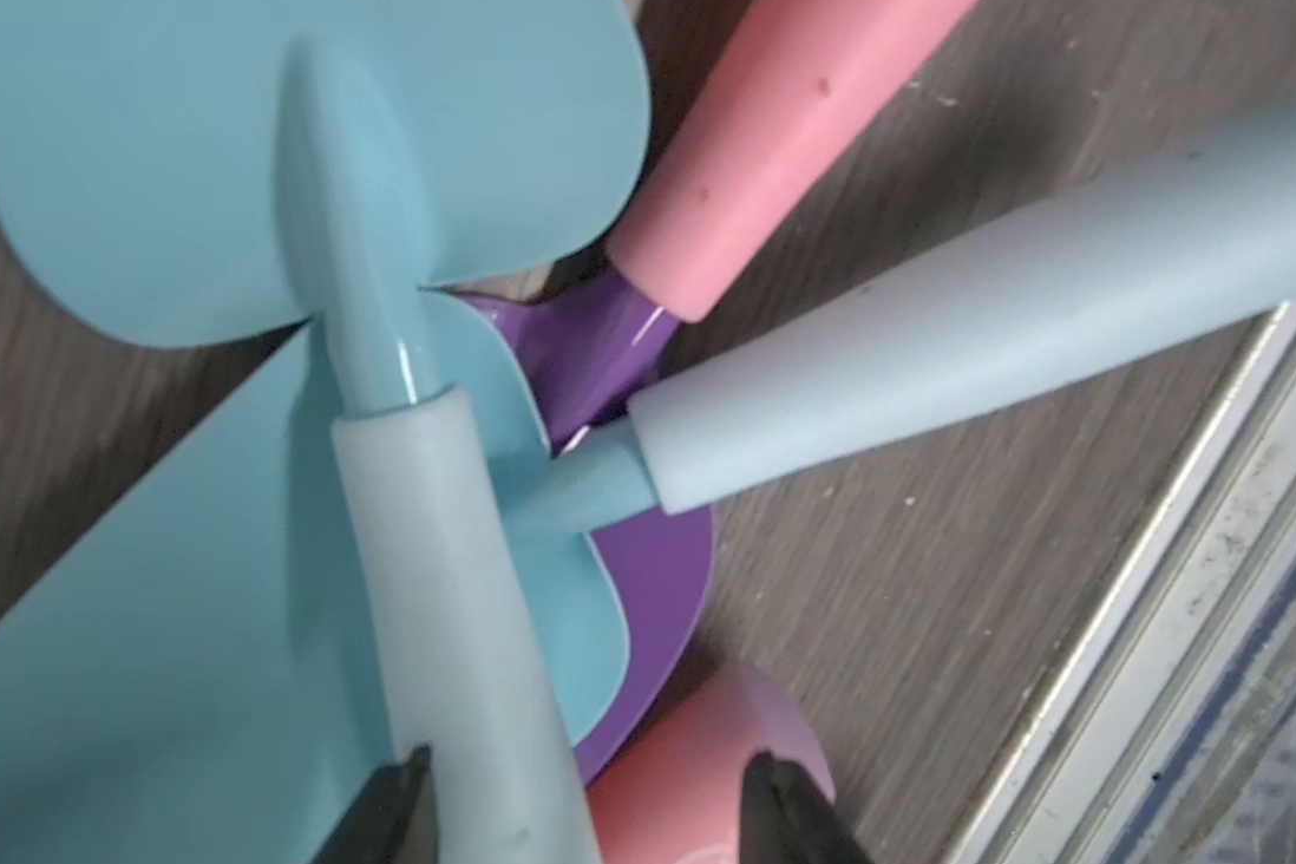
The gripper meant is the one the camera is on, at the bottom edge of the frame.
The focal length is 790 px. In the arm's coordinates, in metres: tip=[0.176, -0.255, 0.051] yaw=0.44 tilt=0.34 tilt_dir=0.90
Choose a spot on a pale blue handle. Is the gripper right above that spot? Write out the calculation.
Pale blue handle: at (497, 724)
Spot straight below the gripper: (574, 811)
Gap right in the picture ≈ -0.008 m
Gap up in the picture ≈ 0.015 m
Picture right, in the arm's axes = (cos(yaw), sin(yaw)) = (cos(0.44), sin(0.44)) = (0.905, 0.426)
Picture up, in the arm's axes = (-sin(yaw), cos(yaw)) = (-0.426, 0.905)
Move = gap right · picture right + gap up · picture up = -0.008 · (0.905, 0.426) + 0.015 · (-0.426, 0.905) = (-0.014, 0.010) m
New position = tip + move = (0.176, -0.255) + (-0.014, 0.010) = (0.162, -0.245) m
Distance to move = √((-0.014)² + 0.010²) = 0.017 m
Lined up (within 0.02 m)? 0.017 < 0.02, so yes
